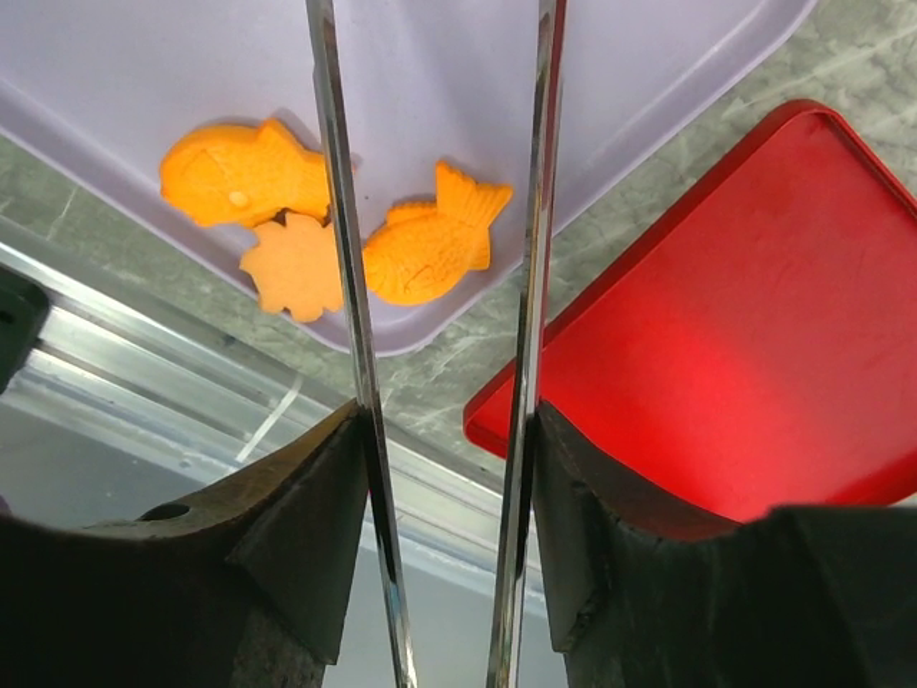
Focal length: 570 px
Along the gripper's pointing direction, the red lid located at x=737, y=359 lies ahead of the fingertips by 8.2 cm.
The side of the gripper that the orange fish located at x=227, y=172 is on is the left.
Distance from the claw tips to the orange flower cookie located at x=291, y=265 is estimated at 9.5 cm.
Measured along the approach axis, the fingertips are short of the orange fish located at x=227, y=172 by 7.7 cm.
Seen from the wrist camera, the red lid located at x=737, y=359 is offset from the fingertips by 13.0 cm to the right.
